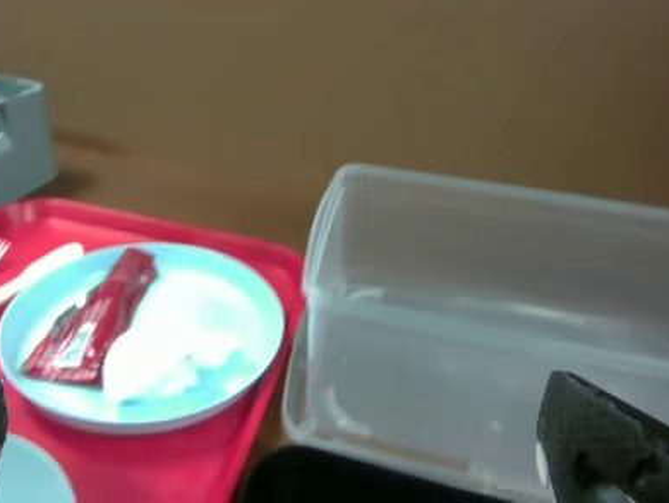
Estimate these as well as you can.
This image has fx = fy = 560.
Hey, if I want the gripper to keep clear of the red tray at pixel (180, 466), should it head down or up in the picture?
up
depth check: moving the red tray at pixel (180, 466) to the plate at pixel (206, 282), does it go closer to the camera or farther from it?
farther
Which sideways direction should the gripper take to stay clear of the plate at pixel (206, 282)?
right
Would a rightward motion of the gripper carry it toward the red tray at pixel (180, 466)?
No
